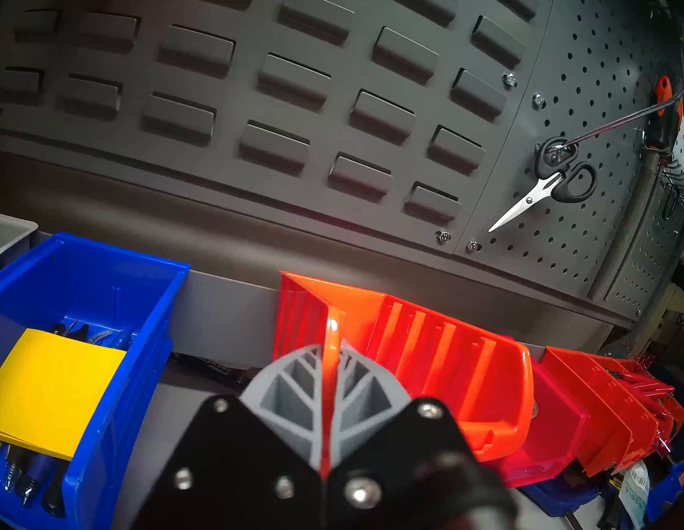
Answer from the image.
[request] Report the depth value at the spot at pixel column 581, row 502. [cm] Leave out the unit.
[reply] 29.0
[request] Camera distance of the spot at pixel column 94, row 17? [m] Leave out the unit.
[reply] 0.151
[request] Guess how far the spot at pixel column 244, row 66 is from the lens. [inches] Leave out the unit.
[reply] 7.7
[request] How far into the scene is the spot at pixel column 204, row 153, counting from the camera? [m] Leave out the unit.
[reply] 0.213
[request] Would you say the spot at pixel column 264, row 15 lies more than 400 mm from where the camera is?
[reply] no
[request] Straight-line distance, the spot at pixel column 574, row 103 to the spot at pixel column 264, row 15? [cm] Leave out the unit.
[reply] 29.8
